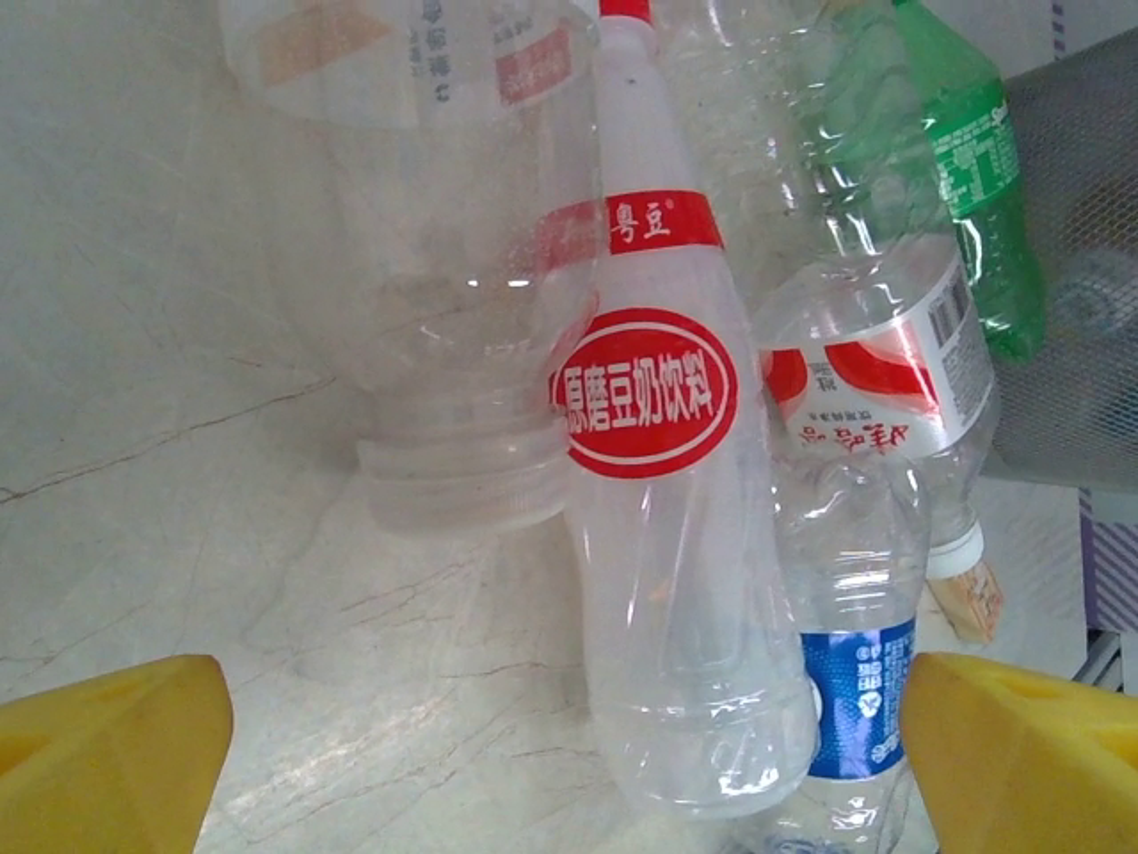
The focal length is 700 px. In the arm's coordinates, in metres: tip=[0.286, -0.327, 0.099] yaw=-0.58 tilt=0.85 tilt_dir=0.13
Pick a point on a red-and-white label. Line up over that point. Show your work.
Red-and-white label: at (902, 386)
Going straight down, the gripper lands at: (329, 607)
Offset right in the picture ≈ 0.147 m
Offset up in the picture ≈ 0.052 m
Picture right, in the arm's axes = (cos(yaw), sin(yaw)) = (cos(-0.58), sin(-0.58)) = (0.836, -0.548)
Picture up, in the arm's axes = (-sin(yaw), cos(yaw)) = (0.548, 0.836)
Move = offset right × picture right + offset up × picture up = 0.147 × (0.836, -0.548) + 0.052 × (0.548, 0.836) = (0.151, -0.037) m
New position = tip + move = (0.286, -0.327) + (0.151, -0.037) = (0.437, -0.364) m
Length of the move = √(0.151² + (-0.037)²) = 0.155 m
Lined up to begin with (within 0.02 m)? 0.155 ≥ 0.02, so no
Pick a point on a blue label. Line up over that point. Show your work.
Blue label: at (859, 668)
Going straight down, the gripper lands at: (329, 607)
Offset right in the picture ≈ 0.124 m
Offset up in the picture ≈ -0.024 m
Picture right, in the arm's axes = (cos(yaw), sin(yaw)) = (cos(-0.58), sin(-0.58)) = (0.836, -0.548)
Picture up, in the arm's axes = (-sin(yaw), cos(yaw)) = (0.548, 0.836)
Move = offset right × picture right + offset up × picture up = 0.124 × (0.836, -0.548) + (-0.024) × (0.548, 0.836) = (0.091, -0.088) m
New position = tip + move = (0.286, -0.327) + (0.091, -0.088) = (0.377, -0.415) m
Length of the move = √(0.091² + (-0.088)²) = 0.127 m
Lined up to begin with (within 0.02 m)? 0.127 ≥ 0.02, so no
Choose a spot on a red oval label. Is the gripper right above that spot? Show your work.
Red oval label: at (646, 392)
Going straight down, the gripper lands at: (329, 607)
Offset right in the picture ≈ 0.051 m
Offset up in the picture ≈ 0.046 m
Picture right, in the arm's axes = (cos(yaw), sin(yaw)) = (cos(-0.58), sin(-0.58)) = (0.836, -0.548)
Picture up, in the arm's axes = (-sin(yaw), cos(yaw)) = (0.548, 0.836)
Move = offset right × picture right + offset up × picture up = 0.051 × (0.836, -0.548) + 0.046 × (0.548, 0.836) = (0.068, 0.011) m
New position = tip + move = (0.286, -0.327) + (0.068, 0.011) = (0.354, -0.316) m
Length of the move = √(0.068² + 0.011²) = 0.069 m
Lined up (within 0.02 m)? 0.069 ≥ 0.02, so no
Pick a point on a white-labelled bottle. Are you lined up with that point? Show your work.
White-labelled bottle: at (701, 703)
Going straight down, the gripper lands at: (329, 607)
Offset right in the picture ≈ 0.065 m
Offset up in the picture ≈ -0.023 m
Picture right, in the arm's axes = (cos(yaw), sin(yaw)) = (cos(-0.58), sin(-0.58)) = (0.836, -0.548)
Picture up, in the arm's axes = (-sin(yaw), cos(yaw)) = (0.548, 0.836)
Move = offset right × picture right + offset up × picture up = 0.065 × (0.836, -0.548) + (-0.023) × (0.548, 0.836) = (0.042, -0.055) m
New position = tip + move = (0.286, -0.327) + (0.042, -0.055) = (0.328, -0.382) m
Length of the move = √(0.042² + (-0.055)²) = 0.069 m
Lined up (within 0.02 m)? 0.069 ≥ 0.02, so no
